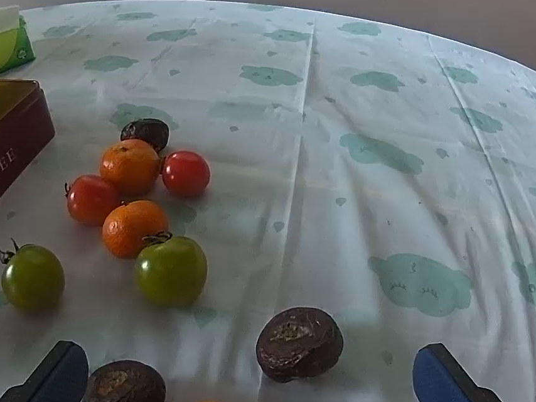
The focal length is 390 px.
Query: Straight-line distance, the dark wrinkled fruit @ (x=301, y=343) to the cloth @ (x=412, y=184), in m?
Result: 0.175 m.
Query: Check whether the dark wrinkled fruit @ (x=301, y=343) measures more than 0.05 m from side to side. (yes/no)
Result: No.
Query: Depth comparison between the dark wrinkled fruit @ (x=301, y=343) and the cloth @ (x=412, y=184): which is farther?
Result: The cloth.
